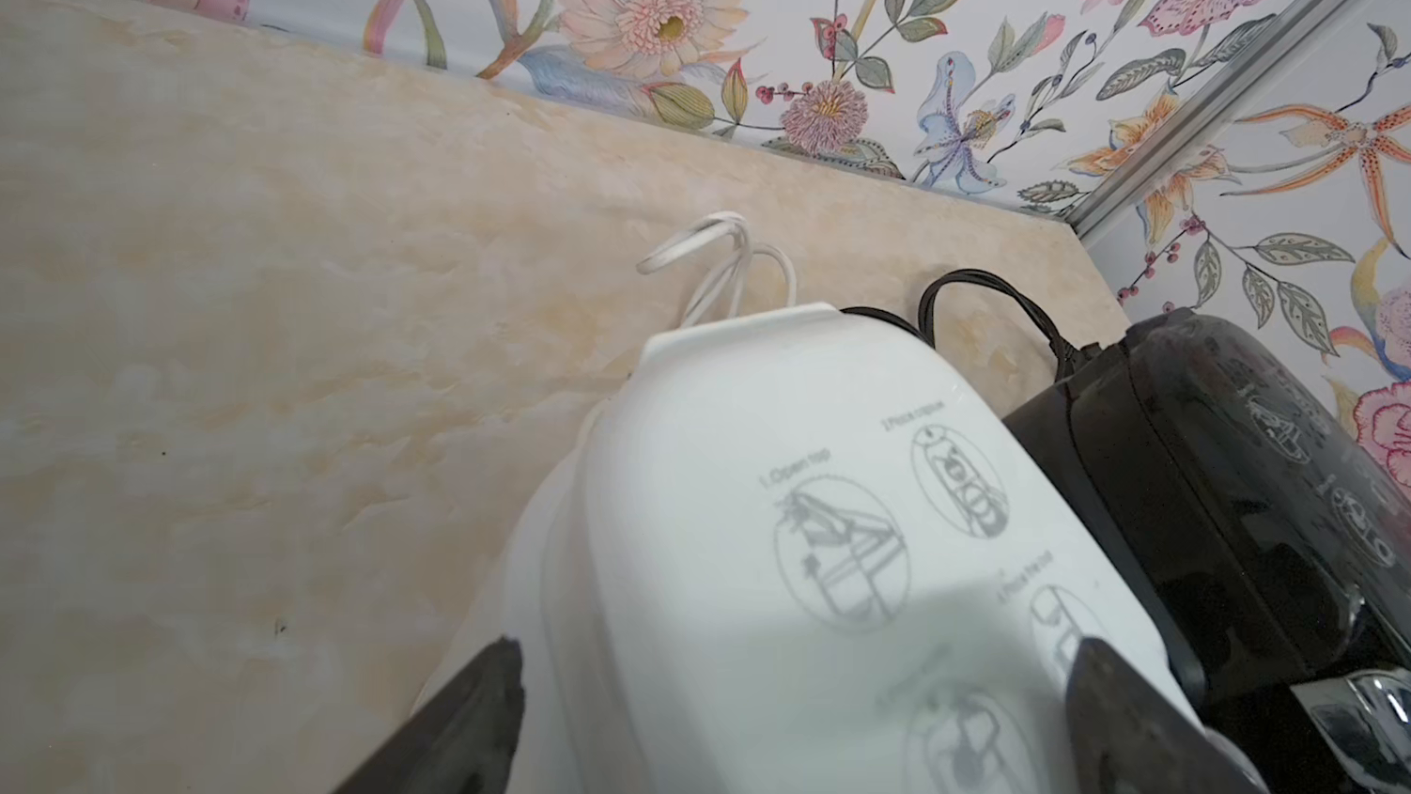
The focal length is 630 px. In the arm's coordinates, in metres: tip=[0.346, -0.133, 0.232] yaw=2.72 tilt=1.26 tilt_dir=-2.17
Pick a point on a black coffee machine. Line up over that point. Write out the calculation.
Black coffee machine: pixel (1404, 721)
Where the gripper would land: (799, 679)
Error right in the picture: about 0.176 m
Error up in the picture: about 0.012 m (measured in the arm's xy plane; from this camera angle, the point appears below the landing spot)
Picture right, in the arm's axes = (cos(yaw), sin(yaw)) = (cos(2.72), sin(2.72)) = (-0.912, 0.409)
Picture up, in the arm's axes = (-sin(yaw), cos(yaw)) = (-0.409, -0.912)
Move = error right * picture right + error up * picture up = 0.176 * (-0.912, 0.409) + 0.012 * (-0.409, -0.912) = (-0.165, 0.061) m
Goal = tip + move = (0.346, -0.133) + (-0.165, 0.061) = (0.181, -0.072) m
Length of the move = sqrt((-0.165)^2 + 0.061^2) = 0.176 m
Lined up to begin with (within 0.02 m)? 0.176 >= 0.02, so no
